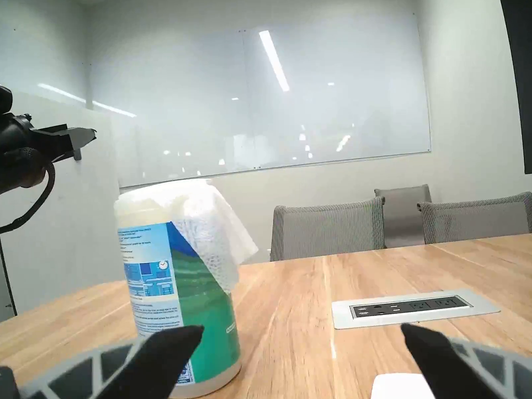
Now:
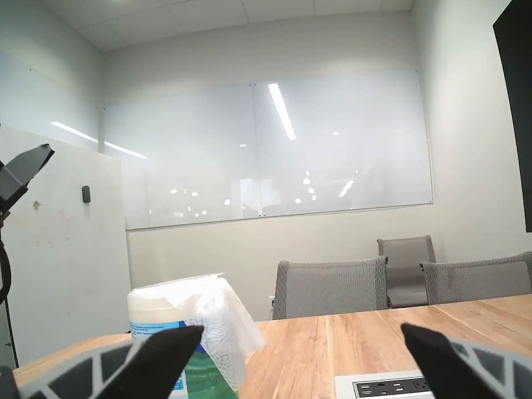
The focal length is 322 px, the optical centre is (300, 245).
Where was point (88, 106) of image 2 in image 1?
[74, 62]
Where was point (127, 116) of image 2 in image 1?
[113, 70]
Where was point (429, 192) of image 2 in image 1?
[427, 140]
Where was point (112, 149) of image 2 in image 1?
[100, 108]
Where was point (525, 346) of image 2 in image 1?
[523, 273]
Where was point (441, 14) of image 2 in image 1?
out of view
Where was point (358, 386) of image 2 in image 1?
[354, 308]
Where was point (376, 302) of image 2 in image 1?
[373, 242]
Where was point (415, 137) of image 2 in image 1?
[413, 83]
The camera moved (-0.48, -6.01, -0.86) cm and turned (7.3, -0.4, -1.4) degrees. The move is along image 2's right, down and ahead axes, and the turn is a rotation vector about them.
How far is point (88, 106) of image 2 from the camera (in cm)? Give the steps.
Match in image 1: (74, 62)
Lens distortion: too large to triangulate
Depth ≈ 271.4 cm
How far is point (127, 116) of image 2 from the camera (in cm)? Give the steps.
Match in image 1: (113, 70)
Lens distortion: too large to triangulate
Depth ≈ 292.4 cm
